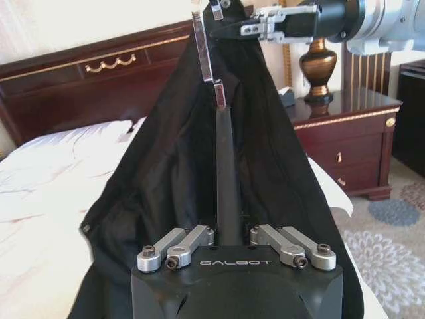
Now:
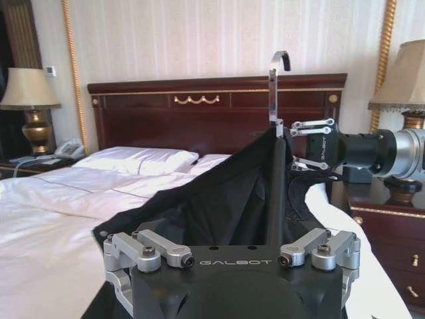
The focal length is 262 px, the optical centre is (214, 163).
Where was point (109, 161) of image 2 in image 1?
[36, 154]
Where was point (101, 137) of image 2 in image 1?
[14, 133]
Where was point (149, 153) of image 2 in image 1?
[78, 133]
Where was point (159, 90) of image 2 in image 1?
[65, 62]
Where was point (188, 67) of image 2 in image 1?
[89, 29]
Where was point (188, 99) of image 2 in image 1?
[102, 65]
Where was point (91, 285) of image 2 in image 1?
[76, 270]
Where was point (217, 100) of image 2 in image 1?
[133, 59]
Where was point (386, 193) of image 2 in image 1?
[308, 109]
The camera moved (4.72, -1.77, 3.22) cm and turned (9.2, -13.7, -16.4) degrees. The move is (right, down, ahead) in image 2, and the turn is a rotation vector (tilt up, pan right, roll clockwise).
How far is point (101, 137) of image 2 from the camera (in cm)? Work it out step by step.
In image 1: (14, 133)
Lens distortion: small
Without the rotation = (14, 133) rotated by (-9.2, 13.7, 16.4) degrees = (109, 137)
Shift in x = 109 − 101 = 8 px, too small to triangulate
Estimated depth ≈ 226.4 cm
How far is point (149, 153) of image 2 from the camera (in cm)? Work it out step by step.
In image 1: (78, 133)
Lens distortion: small
Without the rotation = (78, 133) rotated by (-9.2, 13.7, 16.4) degrees = (157, 150)
Shift in x = 157 − 149 = 8 px, too small to triangulate
Estimated depth ≈ 192.8 cm
